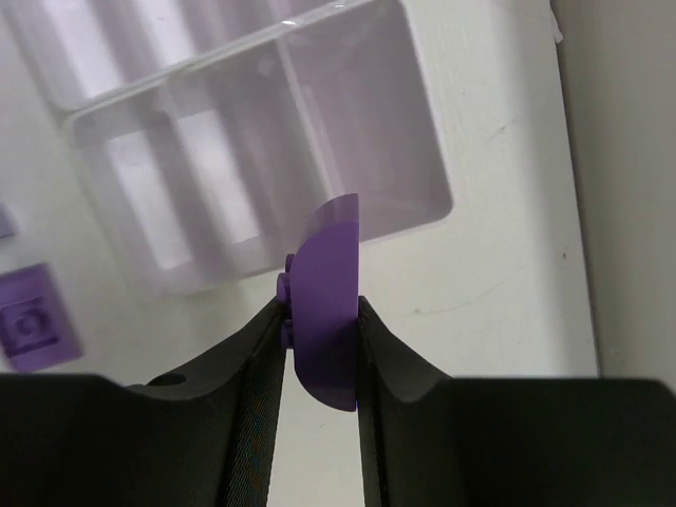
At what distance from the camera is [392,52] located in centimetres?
17.5

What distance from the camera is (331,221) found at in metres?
0.126

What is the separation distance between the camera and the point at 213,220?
0.907 ft

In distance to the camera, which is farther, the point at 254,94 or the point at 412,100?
the point at 254,94

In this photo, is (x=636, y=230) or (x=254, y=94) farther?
(x=636, y=230)

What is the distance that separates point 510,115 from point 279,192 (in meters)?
0.204

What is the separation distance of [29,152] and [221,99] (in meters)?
0.119

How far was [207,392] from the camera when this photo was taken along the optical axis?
2.53 inches

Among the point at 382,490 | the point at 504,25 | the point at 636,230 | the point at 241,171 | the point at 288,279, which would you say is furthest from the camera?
the point at 636,230

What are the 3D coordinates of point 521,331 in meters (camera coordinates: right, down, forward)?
(0.167, 0.065, 0.375)

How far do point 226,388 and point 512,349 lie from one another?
35.9cm

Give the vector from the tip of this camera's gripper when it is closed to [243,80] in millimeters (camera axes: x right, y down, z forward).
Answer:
(-40, -105, 53)

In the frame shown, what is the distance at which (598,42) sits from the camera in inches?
13.00

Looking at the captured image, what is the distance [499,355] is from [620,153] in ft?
0.654

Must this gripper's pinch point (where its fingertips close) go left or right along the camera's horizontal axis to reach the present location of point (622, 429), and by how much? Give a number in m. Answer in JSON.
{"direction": "right", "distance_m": 0.029}

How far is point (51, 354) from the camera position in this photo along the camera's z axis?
24.6 centimetres

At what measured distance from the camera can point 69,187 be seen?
24.9cm

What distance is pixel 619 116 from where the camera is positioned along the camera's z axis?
0.332 meters

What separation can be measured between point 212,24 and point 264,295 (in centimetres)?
18.0

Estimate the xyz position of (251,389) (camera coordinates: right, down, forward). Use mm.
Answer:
(-17, 26, 83)

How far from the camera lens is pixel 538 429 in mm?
32

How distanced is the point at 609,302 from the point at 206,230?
375 millimetres

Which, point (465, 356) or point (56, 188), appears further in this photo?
point (465, 356)

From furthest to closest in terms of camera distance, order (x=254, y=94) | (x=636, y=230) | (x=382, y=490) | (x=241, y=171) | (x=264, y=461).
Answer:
1. (x=636, y=230)
2. (x=241, y=171)
3. (x=254, y=94)
4. (x=264, y=461)
5. (x=382, y=490)

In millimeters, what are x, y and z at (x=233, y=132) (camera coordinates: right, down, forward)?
(-69, -84, 272)

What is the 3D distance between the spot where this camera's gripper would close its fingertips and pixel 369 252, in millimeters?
172

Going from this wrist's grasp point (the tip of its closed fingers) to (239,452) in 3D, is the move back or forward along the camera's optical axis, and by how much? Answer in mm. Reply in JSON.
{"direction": "back", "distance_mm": 77}
